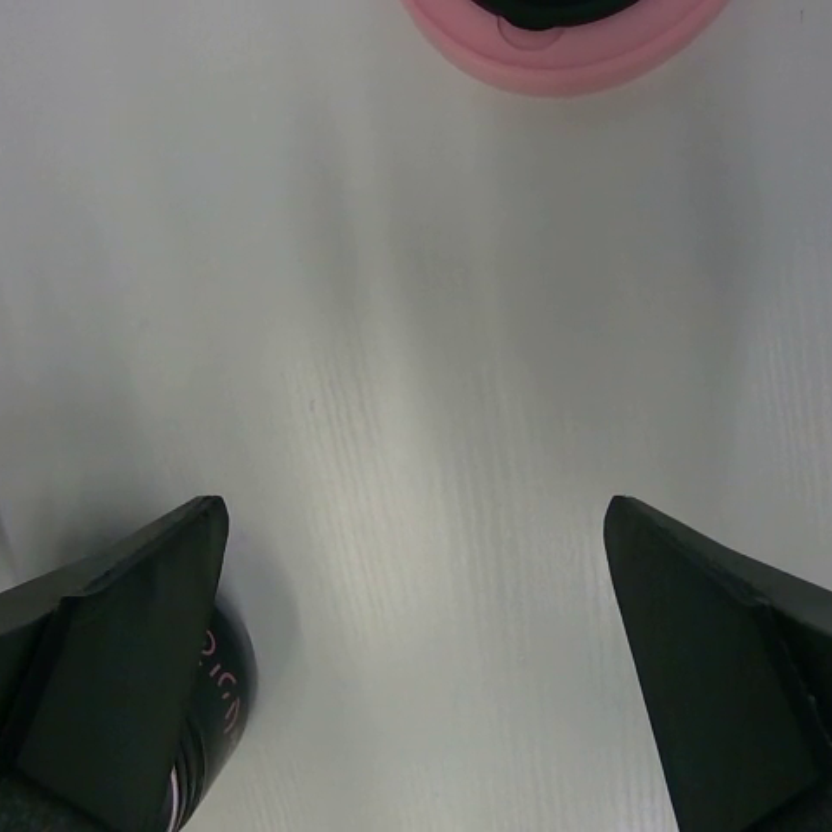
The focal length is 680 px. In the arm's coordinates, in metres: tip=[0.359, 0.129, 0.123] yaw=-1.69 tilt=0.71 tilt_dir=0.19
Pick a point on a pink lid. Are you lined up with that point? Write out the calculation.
Pink lid: at (593, 56)
Spot straight below the gripper: (491, 417)
Error right in the image: about 0.033 m
Error up in the image: about 0.117 m
Image right, in the arm's axes = (cos(yaw), sin(yaw)) = (cos(-1.69), sin(-1.69)) = (-0.119, -0.993)
Image up, in the arm's axes = (-sin(yaw), cos(yaw)) = (0.993, -0.119)
Move = error right * image right + error up * image up = 0.033 * (-0.119, -0.993) + 0.117 * (0.993, -0.119) = (0.112, -0.047) m
Target = tip + move = (0.359, 0.129) + (0.112, -0.047) = (0.471, 0.082) m
Distance to move = sqrt(0.112^2 + (-0.047)^2) = 0.121 m
Lined up (within 0.02 m)? 0.121 >= 0.02, so no
